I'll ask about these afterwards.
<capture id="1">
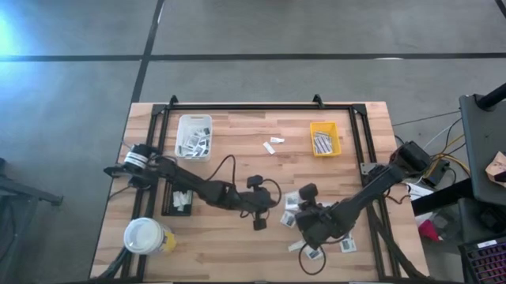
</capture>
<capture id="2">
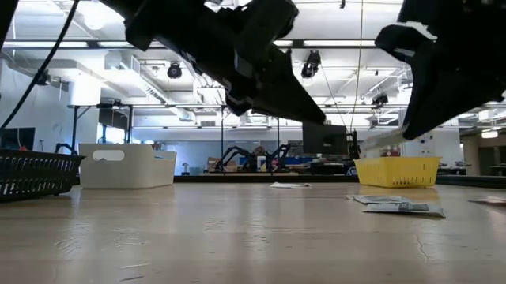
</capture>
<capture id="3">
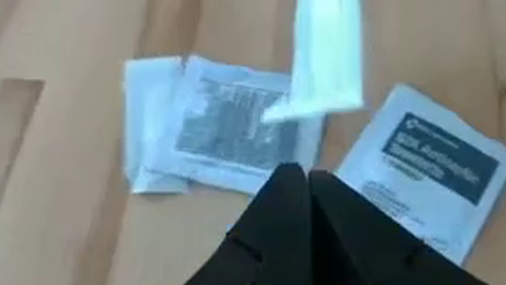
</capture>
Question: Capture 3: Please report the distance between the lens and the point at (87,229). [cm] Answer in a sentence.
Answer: As far as I can tell, the point at (87,229) is 19.6 centimeters from the camera.

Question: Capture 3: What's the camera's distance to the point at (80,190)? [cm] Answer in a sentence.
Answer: The camera is separated from the point at (80,190) by 20.3 centimeters.

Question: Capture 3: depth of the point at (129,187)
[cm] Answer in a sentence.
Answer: The distance between the lens and the point at (129,187) is 20.4 centimeters.

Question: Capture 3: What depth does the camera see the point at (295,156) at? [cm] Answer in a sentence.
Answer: In camera coordinates, the point at (295,156) has a depth of 20.8 centimeters.

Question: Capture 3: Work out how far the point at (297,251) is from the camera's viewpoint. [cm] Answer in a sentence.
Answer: The distance from the camera to the point at (297,251) is 7.4 centimeters.

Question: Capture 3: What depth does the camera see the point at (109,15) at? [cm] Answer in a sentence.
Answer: From the lens, the point at (109,15) is about 24.5 centimeters away.

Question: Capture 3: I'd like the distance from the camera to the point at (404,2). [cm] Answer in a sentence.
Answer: The picture puts the point at (404,2) at a depth of 24.7 centimeters.

